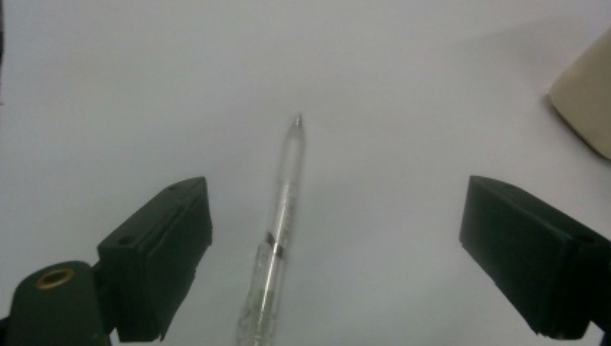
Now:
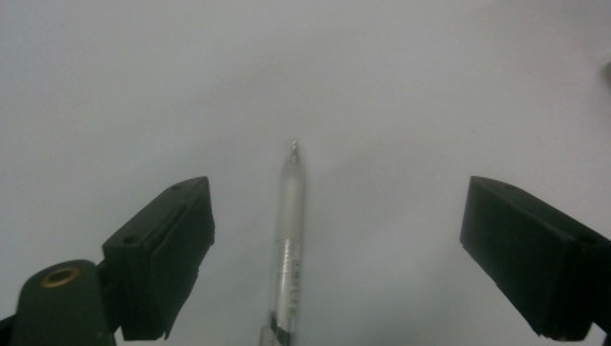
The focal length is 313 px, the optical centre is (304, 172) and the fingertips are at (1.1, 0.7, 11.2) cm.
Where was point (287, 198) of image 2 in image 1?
[287, 159]
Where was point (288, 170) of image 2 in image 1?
[291, 134]
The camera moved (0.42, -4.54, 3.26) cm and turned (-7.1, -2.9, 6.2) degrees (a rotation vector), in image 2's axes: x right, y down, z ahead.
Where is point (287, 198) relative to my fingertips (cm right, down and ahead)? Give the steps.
Match in image 1: (287, 159)
Lens distortion: small
With the camera's turn undone = (287, 159) rotated by (7.1, 2.9, -6.2) degrees = (299, 121)
Parallax in y = 121 − 198 = -77 px
Pixels from centre = 121 − 172 = -51 px
Depth = (focal length × move down − pixels from centre × move ahead) ÷ parallax = (313 × (-4.54) − (-51) × 3.26) ÷ (-77) = (-1421.02 − (-166.26)) ÷ (-77) = -1254.76 ÷ (-77) = 16.3 cm
Right of the camera = (x − centre x) × depth ÷ focal length = (287 − 304) × 16.3 ÷ 313 = -0.9 cm
Down from the camera = (y − centre y) × depth ÷ focal length = (198 − 172) × 16.3 ÷ 313 = 1.4 cm
Offset = (right, down, depth) − fingertips = (-0.9, 1.4, 16.3) − (1.1, 0.7, 11.2) = (-2.0, 0.7, 5.1) cm
Between the fingers? no
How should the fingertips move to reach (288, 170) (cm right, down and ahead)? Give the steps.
Match in image 1: (291, 134)
Lens distortion: small
With the camera's turn undone = (291, 134) rotated by (7.1, 2.9, -6.2) degrees = (300, 95)
Parallax in y = 95 − 170 = -75 px
Pixels from centre = 95 − 172 = -77 px
Depth = (focal length × move down − pixels from centre × move ahead) ÷ parallax = (313 × (-4.54) − (-77) × 3.26) ÷ (-75) = (-1421.02 − (-251.02)) ÷ (-75) = -1170 ÷ (-75) = 15.6 cm
Right of the camera = (x − centre x) × depth ÷ focal length = (288 − 304) × 15.6 ÷ 313 = -0.8 cm
Down from the camera = (y − centre y) × depth ÷ focal length = (170 − 172) × 15.6 ÷ 313 = -0.1 cm
Offset = (right, down, depth) − fingertips = (-0.8, -0.1, 15.6) − (1.1, 0.7, 11.2) = (-1.9, -0.8, 4.4) cm
Between the fingers? no
